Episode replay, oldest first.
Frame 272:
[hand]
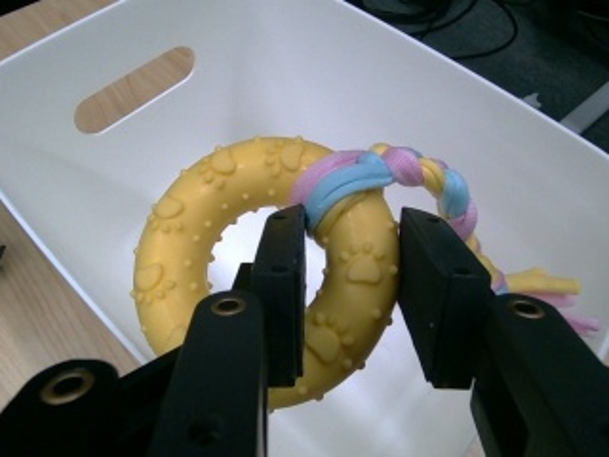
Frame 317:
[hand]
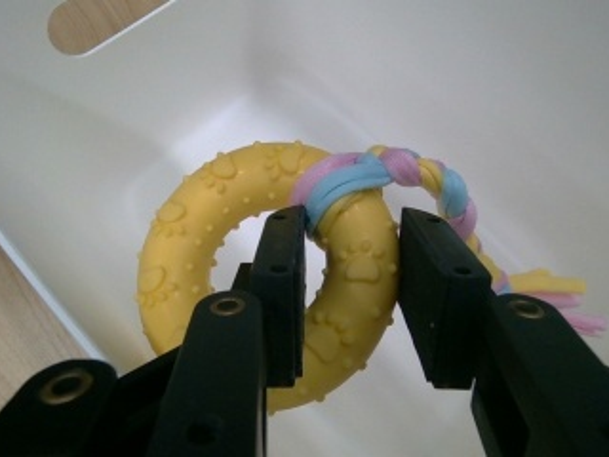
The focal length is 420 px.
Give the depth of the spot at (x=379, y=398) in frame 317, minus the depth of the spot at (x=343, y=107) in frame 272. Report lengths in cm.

-4.8

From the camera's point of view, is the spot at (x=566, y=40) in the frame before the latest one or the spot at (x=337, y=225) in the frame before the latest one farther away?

spot at (x=566, y=40) in the frame before the latest one

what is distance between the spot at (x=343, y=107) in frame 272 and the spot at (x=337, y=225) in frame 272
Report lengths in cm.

19.1

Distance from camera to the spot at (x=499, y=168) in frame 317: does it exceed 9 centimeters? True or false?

true

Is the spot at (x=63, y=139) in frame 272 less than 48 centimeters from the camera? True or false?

true

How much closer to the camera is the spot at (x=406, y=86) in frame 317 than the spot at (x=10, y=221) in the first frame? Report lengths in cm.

9.5

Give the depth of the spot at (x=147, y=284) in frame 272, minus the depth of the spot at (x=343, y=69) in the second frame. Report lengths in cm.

-15.5

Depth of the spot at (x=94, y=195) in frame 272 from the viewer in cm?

26.6

